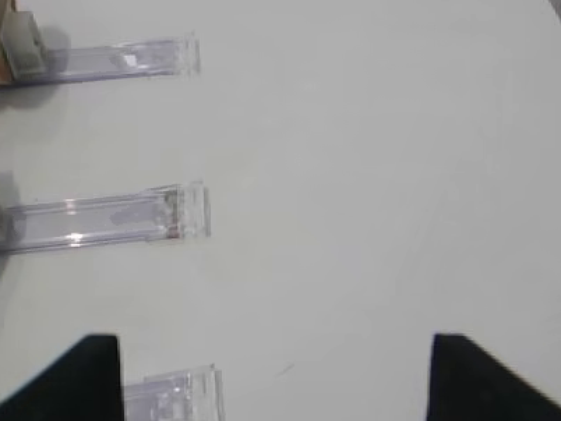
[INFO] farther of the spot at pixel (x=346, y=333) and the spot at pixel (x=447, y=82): the spot at pixel (x=447, y=82)
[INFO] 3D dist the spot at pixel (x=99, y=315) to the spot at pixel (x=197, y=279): 0.05 meters
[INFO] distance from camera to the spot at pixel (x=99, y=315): 0.34 meters
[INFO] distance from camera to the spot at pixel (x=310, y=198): 0.39 meters
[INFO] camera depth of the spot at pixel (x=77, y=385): 0.10 meters
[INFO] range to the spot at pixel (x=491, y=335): 0.34 meters
